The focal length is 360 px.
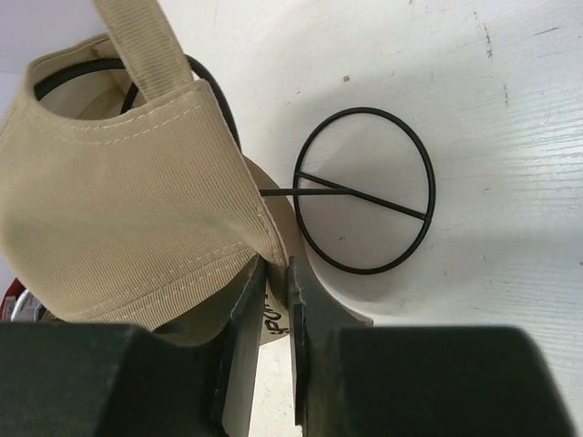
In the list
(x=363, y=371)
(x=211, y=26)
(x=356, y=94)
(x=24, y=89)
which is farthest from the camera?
(x=211, y=26)

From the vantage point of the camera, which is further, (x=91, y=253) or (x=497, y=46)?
(x=497, y=46)

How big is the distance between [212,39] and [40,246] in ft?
1.220

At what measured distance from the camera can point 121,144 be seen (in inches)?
4.47

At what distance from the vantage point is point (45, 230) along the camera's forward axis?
0.437 ft

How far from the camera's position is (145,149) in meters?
0.114

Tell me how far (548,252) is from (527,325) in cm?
5.1

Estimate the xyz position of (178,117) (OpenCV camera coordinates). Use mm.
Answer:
(-35, -33, 111)

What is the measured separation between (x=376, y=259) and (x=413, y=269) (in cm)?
3.3

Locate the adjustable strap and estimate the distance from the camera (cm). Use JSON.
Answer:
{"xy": [137, 36], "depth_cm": 10.2}

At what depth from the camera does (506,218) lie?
0.771 feet

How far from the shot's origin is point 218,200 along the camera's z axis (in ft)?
0.398

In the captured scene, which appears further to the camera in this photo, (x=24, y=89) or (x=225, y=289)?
(x=24, y=89)

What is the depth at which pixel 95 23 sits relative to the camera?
24.21 inches

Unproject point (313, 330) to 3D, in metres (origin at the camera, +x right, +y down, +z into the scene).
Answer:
(0.005, 0.022, 0.074)

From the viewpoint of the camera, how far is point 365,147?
30.1 cm

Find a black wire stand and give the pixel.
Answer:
[364,191]

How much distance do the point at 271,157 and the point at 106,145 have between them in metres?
0.274

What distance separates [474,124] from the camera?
24.2 cm
